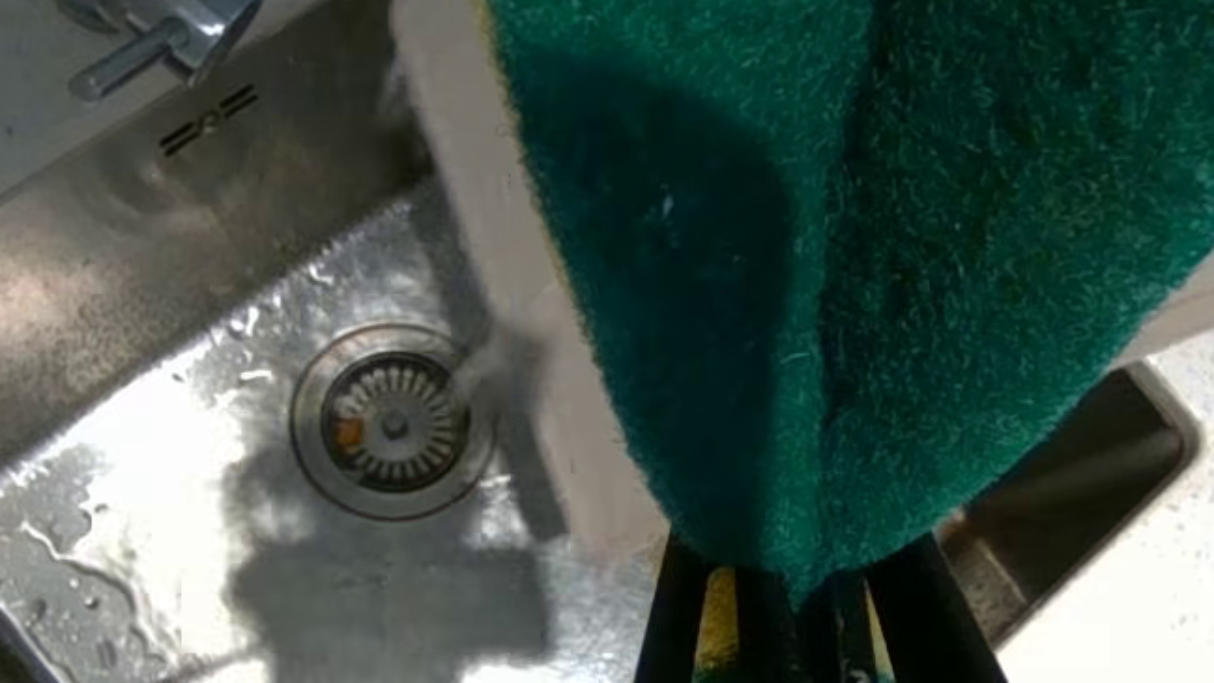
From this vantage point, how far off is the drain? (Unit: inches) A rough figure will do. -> ~29 in
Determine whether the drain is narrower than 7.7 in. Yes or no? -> Yes
